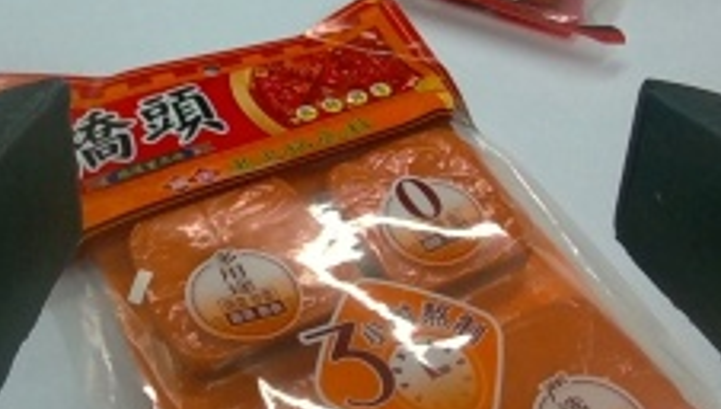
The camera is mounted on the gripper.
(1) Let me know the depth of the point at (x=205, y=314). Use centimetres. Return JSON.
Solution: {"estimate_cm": 20.2}
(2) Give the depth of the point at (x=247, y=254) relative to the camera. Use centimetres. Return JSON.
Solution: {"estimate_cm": 22.0}
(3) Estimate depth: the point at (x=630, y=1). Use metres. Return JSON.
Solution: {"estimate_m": 0.366}
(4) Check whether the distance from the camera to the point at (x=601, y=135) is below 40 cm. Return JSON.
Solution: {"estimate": true}
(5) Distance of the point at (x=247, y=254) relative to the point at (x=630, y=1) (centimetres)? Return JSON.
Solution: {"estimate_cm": 26.0}
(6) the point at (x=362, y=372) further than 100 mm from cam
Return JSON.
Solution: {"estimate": true}
